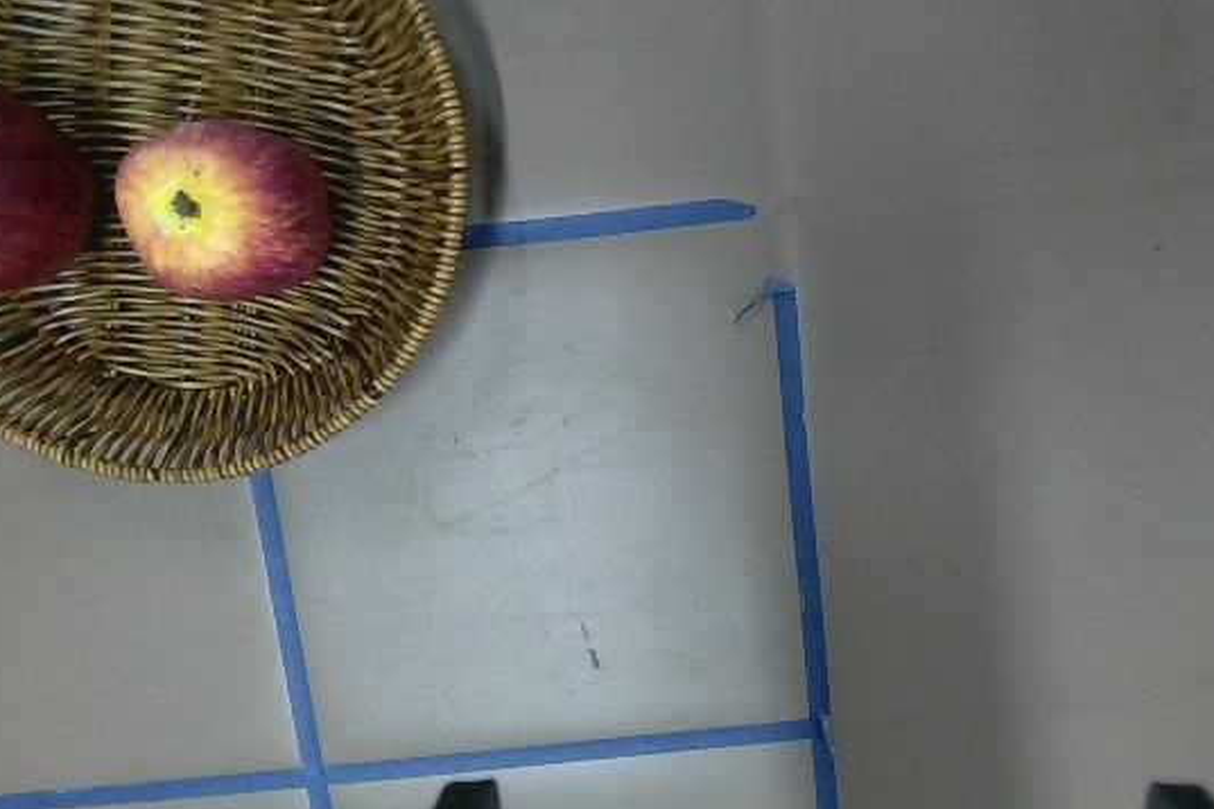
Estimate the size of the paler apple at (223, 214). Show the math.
Actual span ≈ 6.4 cm
Edge pixels: (212, 119), (234, 297)
Span in pixels = √((234 - 212)² + (297 - 119)²) = 179 px
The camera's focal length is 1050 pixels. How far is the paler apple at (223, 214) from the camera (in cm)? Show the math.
Depth = focal length · actual span / span in pixels = 1050 · 6.4 / 179 = 37.5 cm
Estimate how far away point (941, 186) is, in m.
0.446
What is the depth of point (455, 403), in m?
0.463
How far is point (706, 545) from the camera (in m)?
0.475
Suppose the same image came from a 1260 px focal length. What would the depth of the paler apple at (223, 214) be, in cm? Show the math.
Depth = focal length · actual span / span in pixels = 1260 · 6.4 / 179 = 45.1 cm
